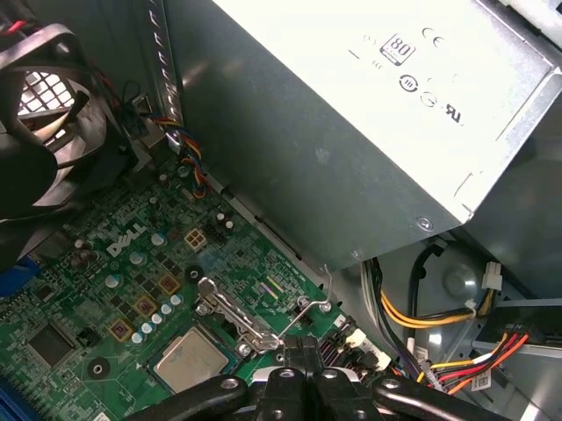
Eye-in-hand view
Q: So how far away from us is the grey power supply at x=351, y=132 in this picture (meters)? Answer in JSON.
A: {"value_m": 0.107}
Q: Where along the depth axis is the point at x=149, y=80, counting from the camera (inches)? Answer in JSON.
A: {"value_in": 7.6}
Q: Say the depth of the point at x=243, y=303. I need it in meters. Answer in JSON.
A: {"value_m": 0.222}
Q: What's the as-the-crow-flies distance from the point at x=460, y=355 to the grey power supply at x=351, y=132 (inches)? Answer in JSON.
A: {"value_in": 8.4}
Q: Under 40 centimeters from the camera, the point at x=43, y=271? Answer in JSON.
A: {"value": true}
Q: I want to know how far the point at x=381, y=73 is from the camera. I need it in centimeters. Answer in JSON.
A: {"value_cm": 11.1}
